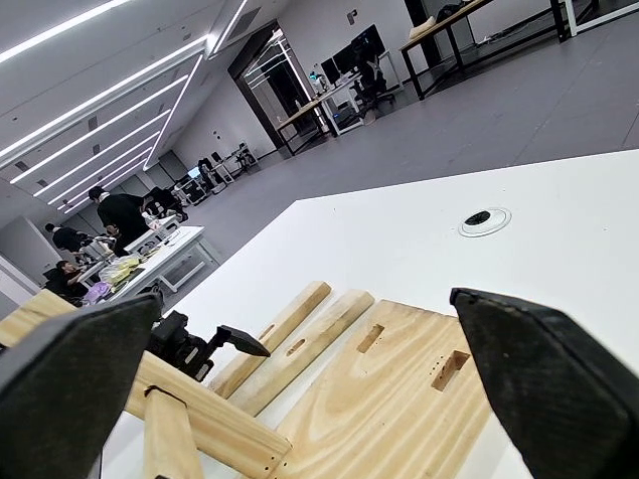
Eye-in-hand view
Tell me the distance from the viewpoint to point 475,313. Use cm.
8 cm.
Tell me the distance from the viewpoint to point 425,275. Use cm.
34 cm.
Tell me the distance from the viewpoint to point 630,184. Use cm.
29 cm.
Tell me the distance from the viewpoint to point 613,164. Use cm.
32 cm.
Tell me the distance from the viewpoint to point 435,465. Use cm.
17 cm.
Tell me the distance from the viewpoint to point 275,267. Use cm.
62 cm.
